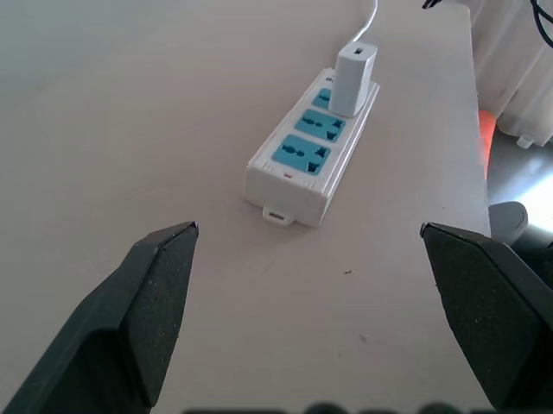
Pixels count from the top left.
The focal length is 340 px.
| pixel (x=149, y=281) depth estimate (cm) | 6.8 |
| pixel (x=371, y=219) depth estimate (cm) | 25.8 |
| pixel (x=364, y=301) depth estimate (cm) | 21.2 |
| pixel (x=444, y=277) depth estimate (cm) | 9.2 |
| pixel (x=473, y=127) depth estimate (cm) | 36.4 |
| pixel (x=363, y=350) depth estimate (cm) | 19.1 |
